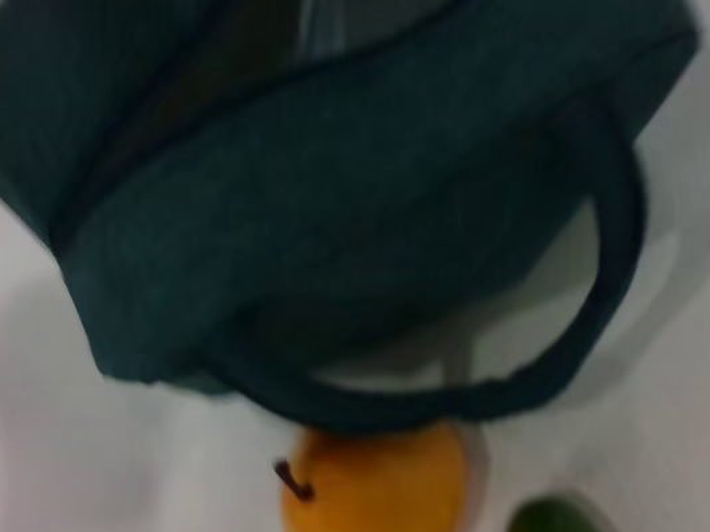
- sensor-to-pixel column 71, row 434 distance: 0.431 m
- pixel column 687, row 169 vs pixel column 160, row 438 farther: Pixel column 160, row 438
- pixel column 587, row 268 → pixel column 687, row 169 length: 0.056 m
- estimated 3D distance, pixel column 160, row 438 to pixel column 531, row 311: 0.197 m
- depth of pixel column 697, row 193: 0.325 m
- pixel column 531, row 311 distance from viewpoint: 0.339 m
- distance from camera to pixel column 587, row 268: 0.333 m
